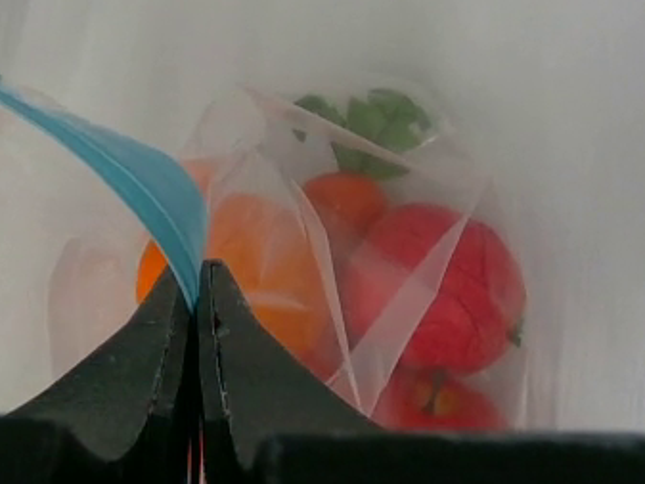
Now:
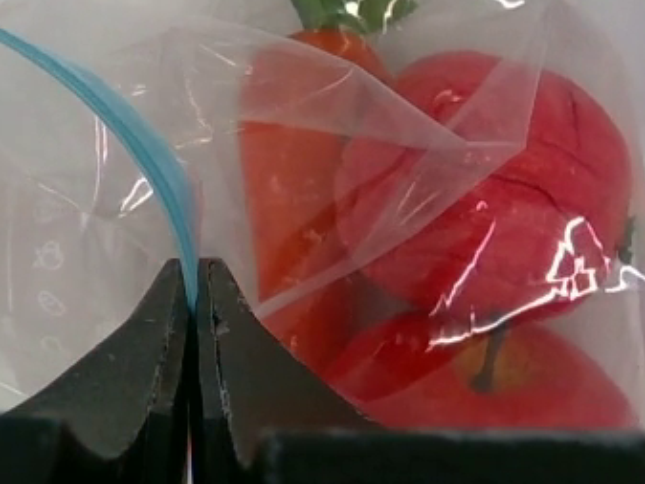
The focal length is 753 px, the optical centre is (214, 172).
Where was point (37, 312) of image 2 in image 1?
hidden
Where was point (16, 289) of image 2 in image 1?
hidden
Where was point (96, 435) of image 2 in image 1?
on the gripper
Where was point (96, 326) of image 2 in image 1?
hidden
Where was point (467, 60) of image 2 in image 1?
[427, 232]
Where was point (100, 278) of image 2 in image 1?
hidden
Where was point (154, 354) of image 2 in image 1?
on the gripper
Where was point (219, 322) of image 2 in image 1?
on the gripper
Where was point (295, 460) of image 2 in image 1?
on the gripper
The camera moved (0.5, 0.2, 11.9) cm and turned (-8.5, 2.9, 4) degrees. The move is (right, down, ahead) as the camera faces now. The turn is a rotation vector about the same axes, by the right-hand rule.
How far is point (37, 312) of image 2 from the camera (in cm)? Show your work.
Same point in image 1: hidden, so can't triangulate
Depth ≈ 27.2 cm
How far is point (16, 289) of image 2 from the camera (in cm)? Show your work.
Same point in image 1: hidden, so can't triangulate
Depth ≈ 27.5 cm
